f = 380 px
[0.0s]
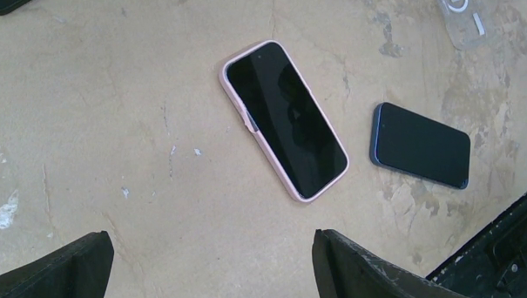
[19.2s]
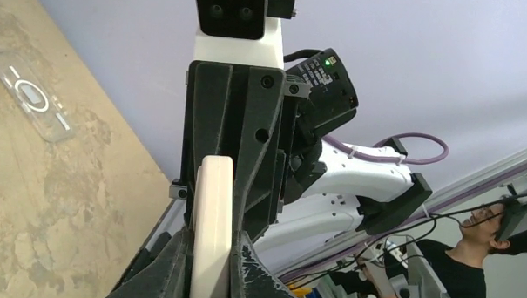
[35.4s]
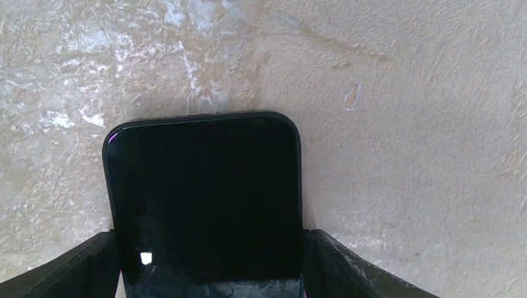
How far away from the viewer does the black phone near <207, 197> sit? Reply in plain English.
Its depth is about 136 millimeters.

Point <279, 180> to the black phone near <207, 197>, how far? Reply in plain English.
Just about 28 millimeters.

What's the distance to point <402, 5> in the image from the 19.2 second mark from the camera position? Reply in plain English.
It's 697 millimeters away.

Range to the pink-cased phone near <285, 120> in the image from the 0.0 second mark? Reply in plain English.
The depth is 360 millimeters.

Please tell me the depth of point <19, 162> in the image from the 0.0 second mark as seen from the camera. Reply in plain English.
I'd estimate 264 millimeters.

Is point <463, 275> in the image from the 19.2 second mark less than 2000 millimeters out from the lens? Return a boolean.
True

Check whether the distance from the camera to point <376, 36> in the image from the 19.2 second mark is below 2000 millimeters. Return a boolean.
True

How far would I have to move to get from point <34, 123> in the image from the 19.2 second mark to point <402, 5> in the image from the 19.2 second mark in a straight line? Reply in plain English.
About 637 millimeters, straight-line.

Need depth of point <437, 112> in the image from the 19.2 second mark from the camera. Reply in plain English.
Roughly 754 millimeters.

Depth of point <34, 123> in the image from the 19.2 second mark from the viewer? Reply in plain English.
Point <34, 123> in the image from the 19.2 second mark sits about 510 millimeters away.

